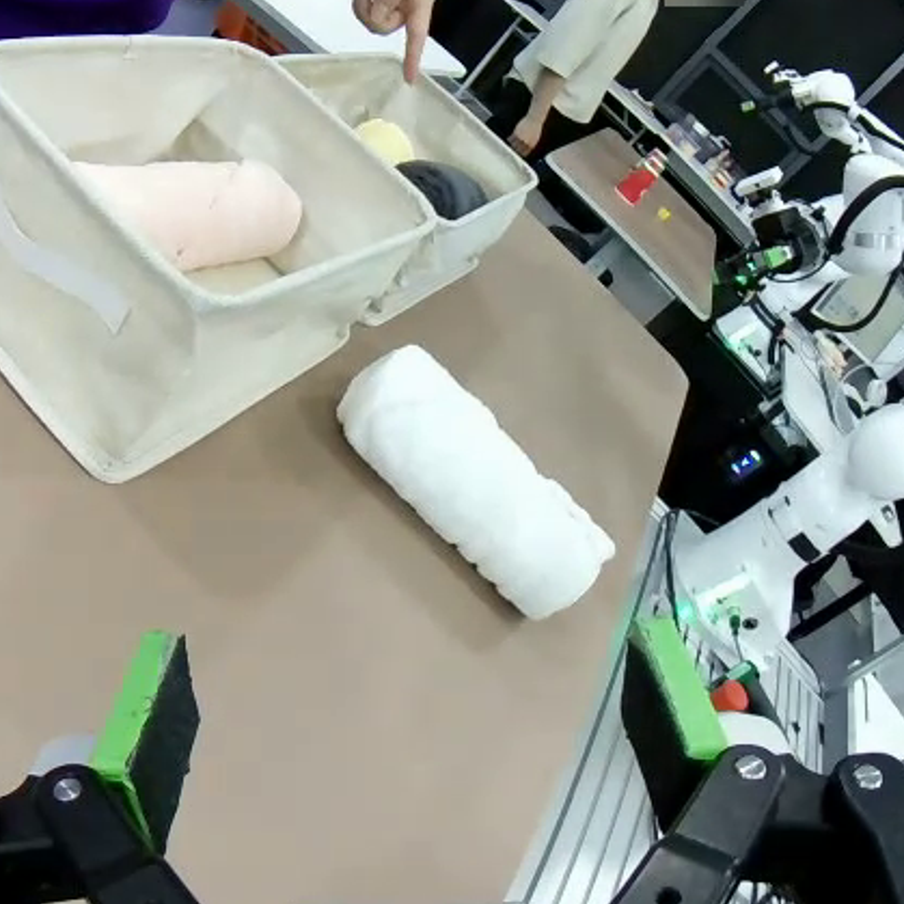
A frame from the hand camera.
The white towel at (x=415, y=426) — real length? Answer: 20.8 centimetres
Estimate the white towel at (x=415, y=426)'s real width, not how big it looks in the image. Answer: 7.8 centimetres
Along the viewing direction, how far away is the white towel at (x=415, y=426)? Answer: 50.4 centimetres
